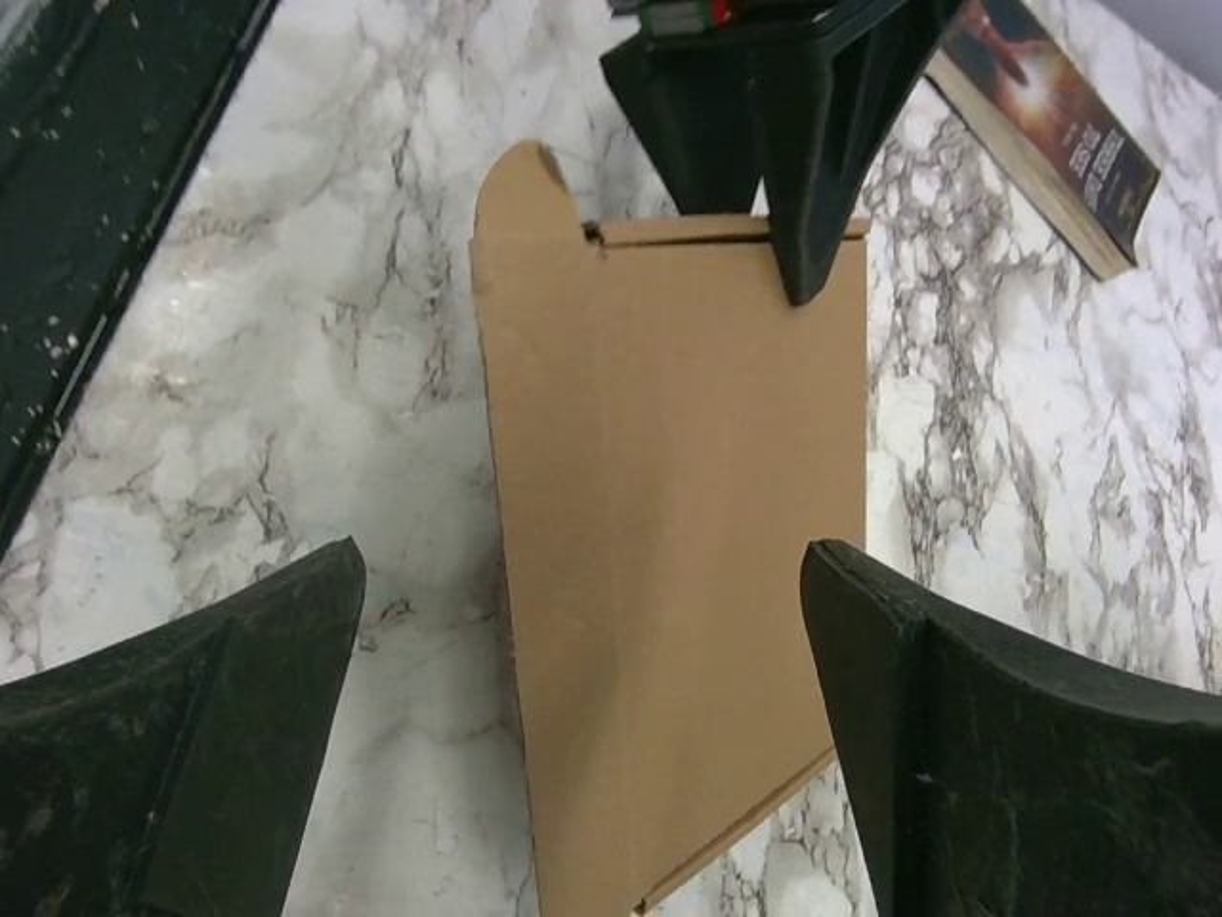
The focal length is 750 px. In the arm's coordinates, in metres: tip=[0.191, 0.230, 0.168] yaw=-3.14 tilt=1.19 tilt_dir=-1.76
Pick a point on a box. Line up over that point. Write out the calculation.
Box: at (676, 411)
Going straight down, the gripper lands at: (525, 572)
Offset right in the picture ≈ 0.041 m
Offset up in the picture ≈ 0.044 m
Picture right, in the arm's axes = (cos(yaw), sin(yaw)) = (cos(-3.14), sin(-3.14)) = (-1.000, -0.002)
Picture up, in the arm's axes = (-sin(yaw), cos(yaw)) = (0.002, -1.000)
Move = offset right · picture right + offset up · picture up = 0.041 · (-1.000, -0.002) + 0.044 · (0.002, -1.000) = (-0.041, -0.044) m
Goal = tip + move = (0.191, 0.230) + (-0.041, -0.044) = (0.150, 0.186) m
Length of the move = √((-0.041)² + (-0.044)²) = 0.060 m
Lined up already (within 0.02 m)? 0.060 ≥ 0.02, so no
